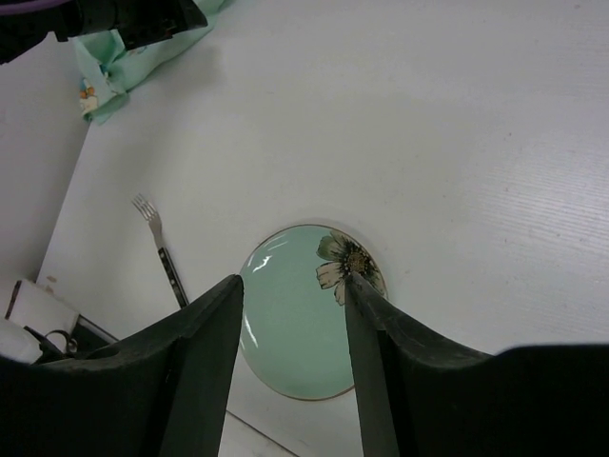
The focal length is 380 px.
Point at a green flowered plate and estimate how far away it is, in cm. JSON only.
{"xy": [295, 347], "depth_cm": 44.7}
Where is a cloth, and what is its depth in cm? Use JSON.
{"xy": [112, 70], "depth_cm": 66.4}
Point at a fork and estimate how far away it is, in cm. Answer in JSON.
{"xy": [145, 207], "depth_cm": 60.8}
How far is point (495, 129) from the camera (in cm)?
38.8
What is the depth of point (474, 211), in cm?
38.5
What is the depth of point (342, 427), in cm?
40.9
